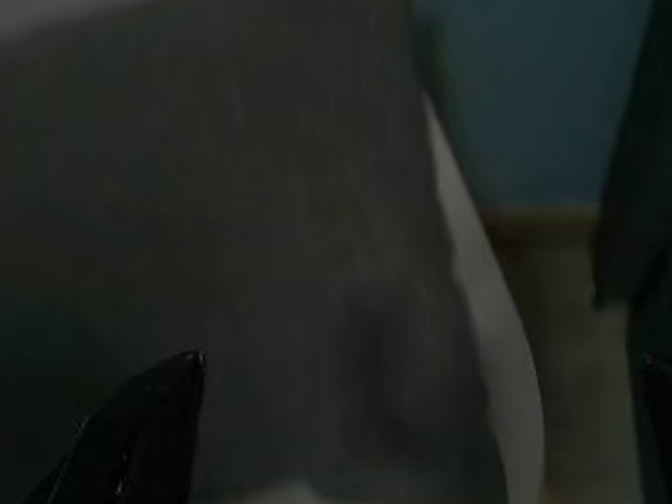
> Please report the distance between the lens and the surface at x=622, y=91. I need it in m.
approximately 0.614m
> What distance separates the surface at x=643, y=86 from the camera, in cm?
approximately 56.1cm
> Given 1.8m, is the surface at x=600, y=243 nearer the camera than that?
yes
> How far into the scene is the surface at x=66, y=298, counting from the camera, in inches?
approximately 11.0in
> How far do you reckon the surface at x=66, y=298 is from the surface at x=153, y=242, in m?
approximately 0.039m
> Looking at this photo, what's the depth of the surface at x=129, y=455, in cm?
approximately 8.1cm
